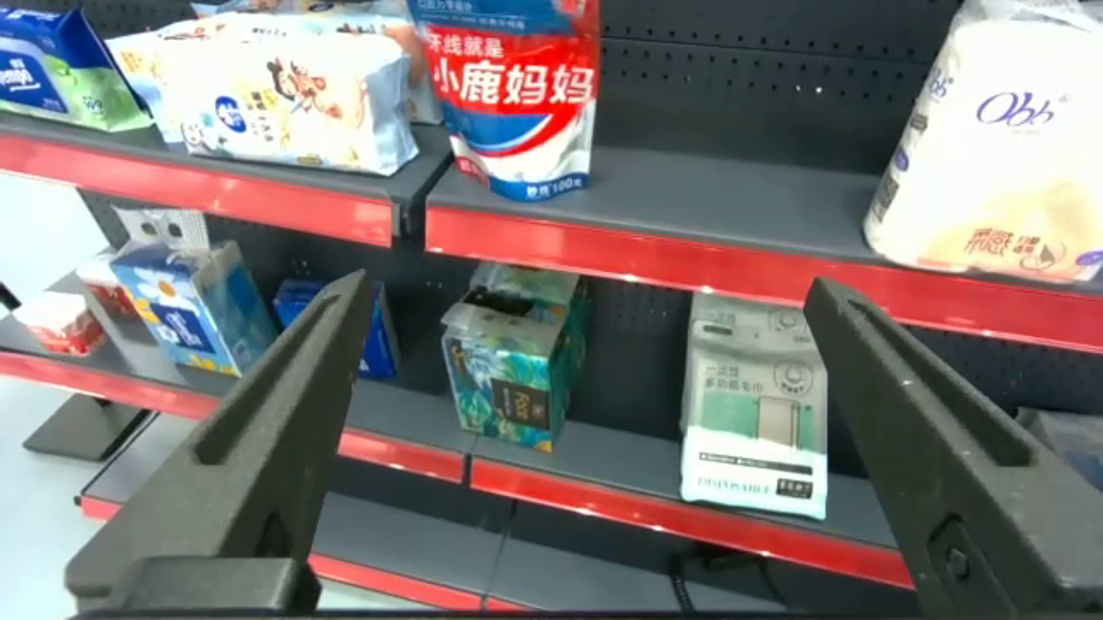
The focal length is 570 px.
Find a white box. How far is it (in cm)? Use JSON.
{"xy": [755, 422], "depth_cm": 70.3}
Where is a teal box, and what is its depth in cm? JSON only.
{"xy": [509, 352], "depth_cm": 63.4}
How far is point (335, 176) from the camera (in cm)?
50.5
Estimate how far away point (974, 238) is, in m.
0.401
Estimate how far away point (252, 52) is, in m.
0.452
